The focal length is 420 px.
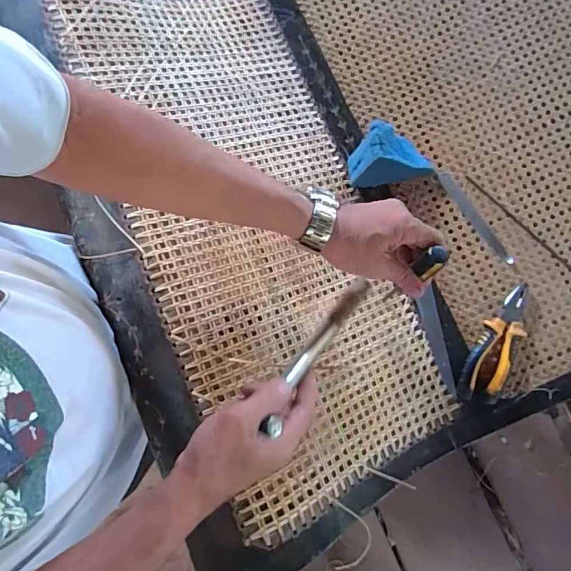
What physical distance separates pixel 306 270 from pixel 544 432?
1116 mm

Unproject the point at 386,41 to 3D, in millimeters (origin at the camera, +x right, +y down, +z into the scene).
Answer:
(146, -352, 604)

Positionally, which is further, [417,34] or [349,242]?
[417,34]

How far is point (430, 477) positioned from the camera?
1.27m

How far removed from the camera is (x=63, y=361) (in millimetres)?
304

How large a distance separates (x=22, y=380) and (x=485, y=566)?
4.594 ft

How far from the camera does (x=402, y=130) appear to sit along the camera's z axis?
58.8 centimetres

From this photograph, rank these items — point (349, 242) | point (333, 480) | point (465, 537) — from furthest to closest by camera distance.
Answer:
point (465, 537) > point (333, 480) > point (349, 242)

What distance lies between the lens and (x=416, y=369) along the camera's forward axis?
0.54 metres

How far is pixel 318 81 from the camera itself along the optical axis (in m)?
0.61

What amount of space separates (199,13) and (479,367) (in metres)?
0.62

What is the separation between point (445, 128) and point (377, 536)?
1.15 m

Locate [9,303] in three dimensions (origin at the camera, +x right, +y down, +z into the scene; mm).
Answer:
(-187, 12, 283)

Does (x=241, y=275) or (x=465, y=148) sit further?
(x=465, y=148)

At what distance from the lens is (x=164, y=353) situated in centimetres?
43.5

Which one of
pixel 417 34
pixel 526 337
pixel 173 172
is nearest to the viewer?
pixel 173 172

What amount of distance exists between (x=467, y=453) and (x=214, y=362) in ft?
3.74

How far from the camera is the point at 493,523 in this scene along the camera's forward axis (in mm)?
1218

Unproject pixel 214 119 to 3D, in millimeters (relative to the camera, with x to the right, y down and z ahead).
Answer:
(-91, -215, 540)

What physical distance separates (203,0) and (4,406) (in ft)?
1.99

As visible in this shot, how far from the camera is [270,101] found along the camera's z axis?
0.58 m

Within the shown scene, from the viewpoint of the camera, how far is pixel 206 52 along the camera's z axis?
57.2 cm

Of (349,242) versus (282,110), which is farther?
(282,110)
